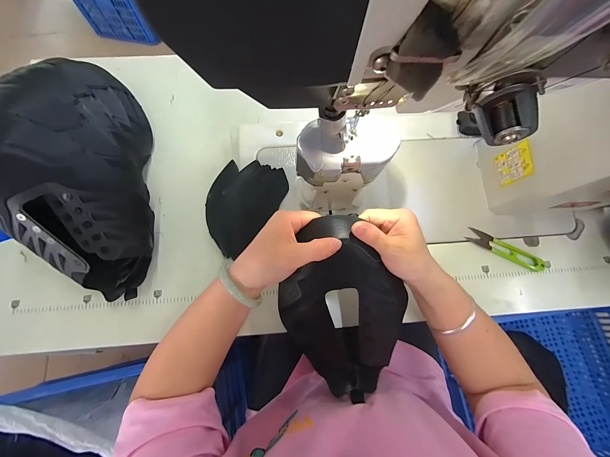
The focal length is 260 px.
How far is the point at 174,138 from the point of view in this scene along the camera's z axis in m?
0.469

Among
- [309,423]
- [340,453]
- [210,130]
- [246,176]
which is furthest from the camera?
[210,130]

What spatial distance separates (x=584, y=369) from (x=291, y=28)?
118.9 cm

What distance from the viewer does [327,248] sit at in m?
0.253

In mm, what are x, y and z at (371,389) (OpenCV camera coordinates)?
(85, 206, 336)

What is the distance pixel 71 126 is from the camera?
30.9 centimetres

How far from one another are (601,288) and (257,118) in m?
0.619

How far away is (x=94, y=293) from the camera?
382 millimetres

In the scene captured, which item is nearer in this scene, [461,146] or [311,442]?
[311,442]

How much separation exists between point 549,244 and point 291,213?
43.2 centimetres

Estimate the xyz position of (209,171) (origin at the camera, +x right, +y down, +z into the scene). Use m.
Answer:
(-0.164, -0.098, 0.450)

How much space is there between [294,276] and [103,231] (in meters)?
0.242

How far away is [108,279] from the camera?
0.353 metres

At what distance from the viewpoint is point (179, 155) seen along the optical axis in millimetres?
458

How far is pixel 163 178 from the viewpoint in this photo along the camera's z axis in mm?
443

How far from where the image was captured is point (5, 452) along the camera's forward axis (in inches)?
22.44

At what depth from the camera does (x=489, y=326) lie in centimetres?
30.8

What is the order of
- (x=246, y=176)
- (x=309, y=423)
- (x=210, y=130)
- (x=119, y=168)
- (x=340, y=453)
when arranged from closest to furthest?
(x=340, y=453), (x=309, y=423), (x=119, y=168), (x=246, y=176), (x=210, y=130)

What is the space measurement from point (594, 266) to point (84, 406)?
967mm

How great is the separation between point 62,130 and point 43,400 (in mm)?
621

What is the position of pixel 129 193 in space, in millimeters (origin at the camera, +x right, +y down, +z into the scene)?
(-232, -46, 347)

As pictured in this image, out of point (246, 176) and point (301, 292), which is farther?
point (246, 176)

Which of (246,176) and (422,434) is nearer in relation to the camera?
(422,434)
